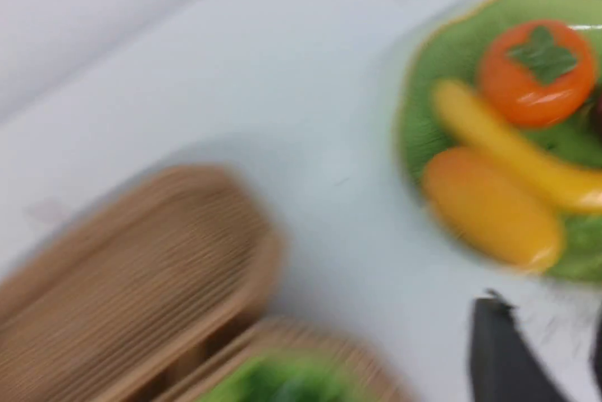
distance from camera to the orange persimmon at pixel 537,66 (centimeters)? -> About 39.4 centimeters.
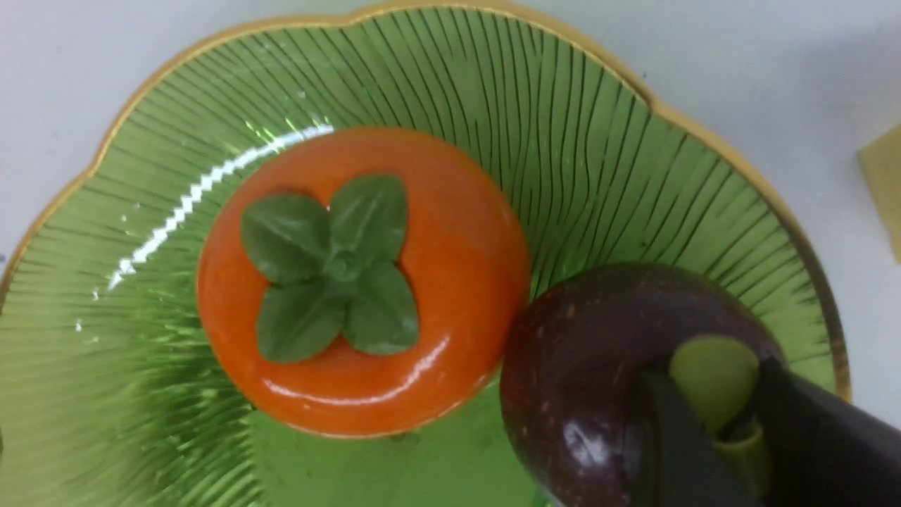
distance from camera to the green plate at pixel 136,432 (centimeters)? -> About 22.1 centimeters.
